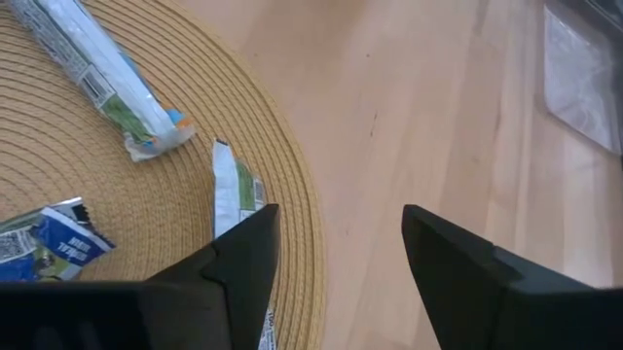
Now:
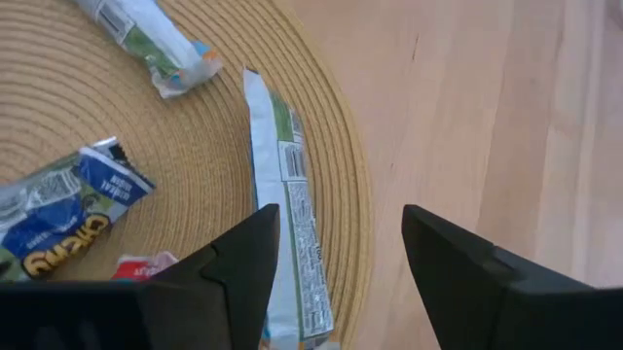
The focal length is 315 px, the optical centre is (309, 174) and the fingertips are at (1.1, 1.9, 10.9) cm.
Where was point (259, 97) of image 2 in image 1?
[226, 165]
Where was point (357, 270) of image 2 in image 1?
[308, 335]
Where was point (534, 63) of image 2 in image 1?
[476, 143]
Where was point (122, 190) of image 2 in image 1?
[79, 251]
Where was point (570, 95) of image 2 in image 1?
[507, 173]
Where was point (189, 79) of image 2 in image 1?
[161, 144]
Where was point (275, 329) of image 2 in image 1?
out of view
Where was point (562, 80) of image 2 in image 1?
[499, 159]
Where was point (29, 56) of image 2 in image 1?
[2, 110]
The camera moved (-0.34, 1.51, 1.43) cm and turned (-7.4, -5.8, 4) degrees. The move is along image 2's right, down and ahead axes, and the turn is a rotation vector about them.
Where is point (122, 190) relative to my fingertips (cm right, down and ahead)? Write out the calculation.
Same point in image 1: (79, 251)
Lens distortion: small
With the camera's turn undone = (79, 251) rotated by (7.4, 5.8, -4) degrees = (133, 219)
Parallax in y = 219 - 190 = 29 px
Pixels from centre = 219 - 174 = 45 px
Depth = (focal length × move down - pixels from centre × move ahead) / parallax = (315 × 1.51 - 45 × 1.43) / 29 = (475.65 - 64.35) / 29 = 411.3 / 29 = 14.2 cm
Right of the camera = (x - centre x) × depth / focal length = (122 - 309) × 14.2 / 315 = -8.4 cm
Down from the camera = (y - centre y) × depth / focal length = (190 - 174) × 14.2 / 315 = 0.7 cm
From the fingertips = (right, down, depth) - fingertips = (-8.4, 0.7, 14.2) - (1.1, 1.9, 10.9) = (-9.5, -1.2, 3.3) cm
Would closing now pinch that exact spot? no
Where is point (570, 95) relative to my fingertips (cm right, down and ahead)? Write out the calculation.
Same point in image 1: (507, 173)
Lens distortion: small, but the point shifts too little to triangulate reliably
Estimated depth ≈ 25.9 cm
Right of the camera ≈ 21.8 cm
Down from the camera ≈ -6.5 cm
From the fingertips = (right, down, depth) - fingertips = (21.8, -6.5, 25.9) - (1.1, 1.9, 10.9) = (20.7, -8.4, 15.0) cm
Would closing now pinch that exact spot? no
